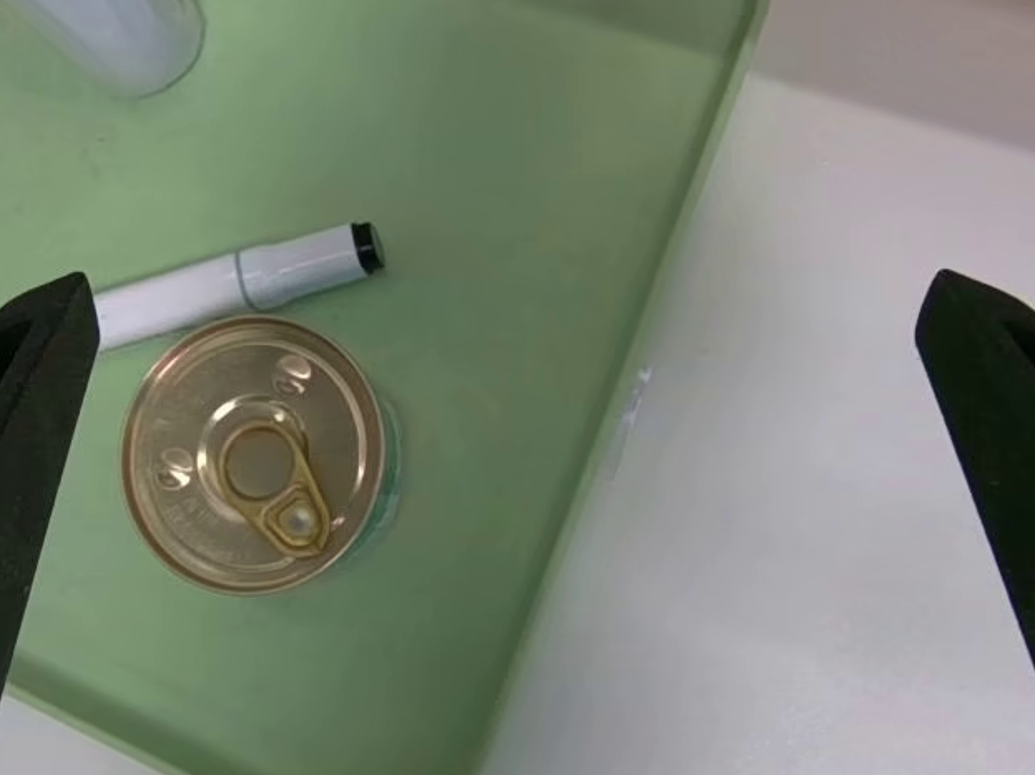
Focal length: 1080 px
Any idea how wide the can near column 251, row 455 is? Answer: 6.7cm.
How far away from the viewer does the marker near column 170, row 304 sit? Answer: 29.0cm.
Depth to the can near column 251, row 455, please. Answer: 25.9cm.
